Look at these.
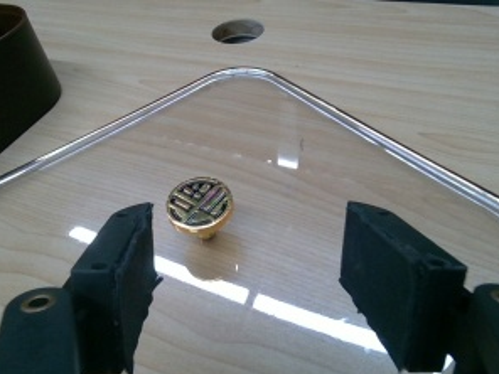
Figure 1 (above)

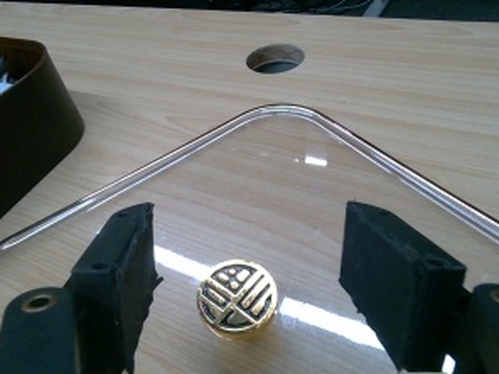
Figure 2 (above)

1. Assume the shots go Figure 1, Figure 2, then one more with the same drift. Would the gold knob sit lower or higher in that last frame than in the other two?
lower
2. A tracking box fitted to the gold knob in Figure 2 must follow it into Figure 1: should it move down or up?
up
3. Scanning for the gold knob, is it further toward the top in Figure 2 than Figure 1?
no
